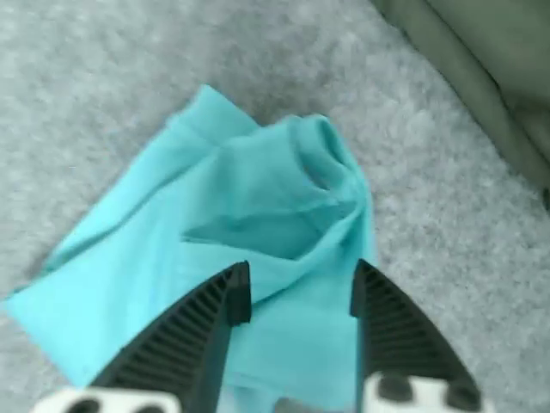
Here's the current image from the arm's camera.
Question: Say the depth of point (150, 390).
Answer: approx. 7.9 cm

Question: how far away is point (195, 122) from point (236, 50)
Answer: approx. 5.0 cm

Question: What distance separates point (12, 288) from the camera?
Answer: approx. 21.3 cm

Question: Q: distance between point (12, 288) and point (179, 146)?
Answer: approx. 12.6 cm

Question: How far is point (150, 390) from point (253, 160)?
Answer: approx. 9.5 cm

